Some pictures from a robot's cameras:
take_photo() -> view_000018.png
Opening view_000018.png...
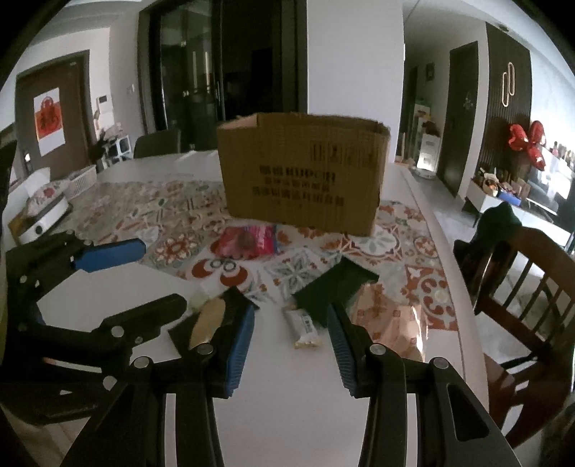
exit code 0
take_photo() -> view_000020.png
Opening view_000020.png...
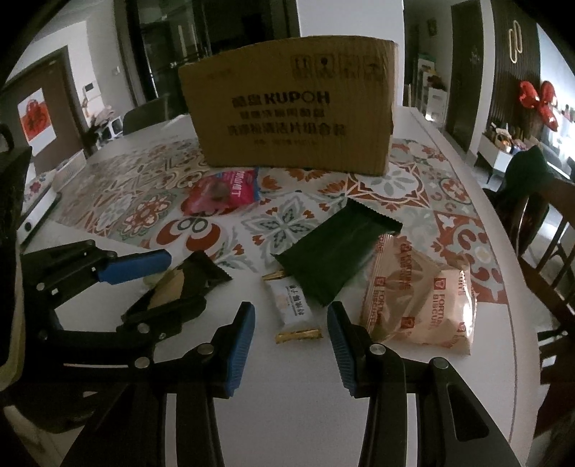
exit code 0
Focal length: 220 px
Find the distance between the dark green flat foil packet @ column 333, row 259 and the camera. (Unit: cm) Somewhere near 14.4 cm.
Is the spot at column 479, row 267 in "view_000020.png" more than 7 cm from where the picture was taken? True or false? True.
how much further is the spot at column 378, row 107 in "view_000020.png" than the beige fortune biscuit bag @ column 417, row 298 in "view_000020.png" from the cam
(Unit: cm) Around 6.6 cm deeper.
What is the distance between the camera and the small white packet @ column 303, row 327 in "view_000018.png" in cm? I'd estimate 18.8 cm.
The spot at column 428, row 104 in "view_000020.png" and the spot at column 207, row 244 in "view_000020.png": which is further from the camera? My answer is the spot at column 428, row 104 in "view_000020.png".
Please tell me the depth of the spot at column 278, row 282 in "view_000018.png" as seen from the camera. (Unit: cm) Somewhere near 24.7 cm.
